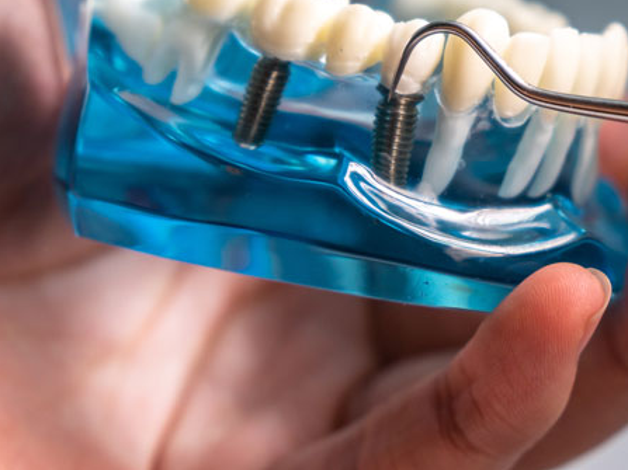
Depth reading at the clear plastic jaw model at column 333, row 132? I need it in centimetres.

21.3

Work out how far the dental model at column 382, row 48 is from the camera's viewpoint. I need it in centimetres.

21.0

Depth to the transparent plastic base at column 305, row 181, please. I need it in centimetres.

20.7

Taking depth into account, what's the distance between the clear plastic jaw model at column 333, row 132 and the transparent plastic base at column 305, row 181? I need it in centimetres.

0.9

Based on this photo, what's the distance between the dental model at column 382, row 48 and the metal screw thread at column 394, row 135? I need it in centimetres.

1.3

